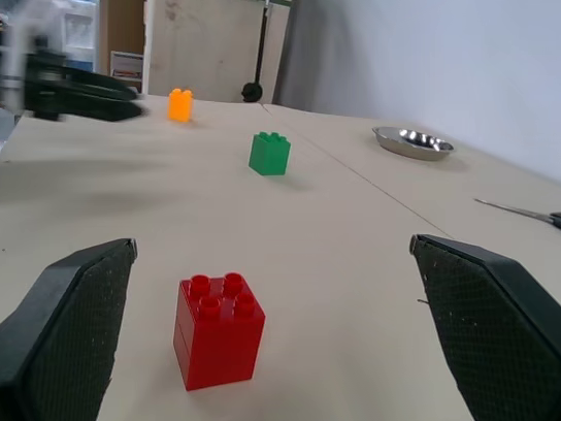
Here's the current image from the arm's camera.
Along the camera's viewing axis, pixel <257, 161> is 0.468 meters out.
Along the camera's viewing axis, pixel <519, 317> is 0.067 meters out.
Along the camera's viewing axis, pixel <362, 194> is 0.471 meters out.
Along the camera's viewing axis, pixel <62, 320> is 0.062 meters out.
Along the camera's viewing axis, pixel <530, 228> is 0.463 meters out.
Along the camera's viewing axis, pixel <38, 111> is 0.319 meters out.
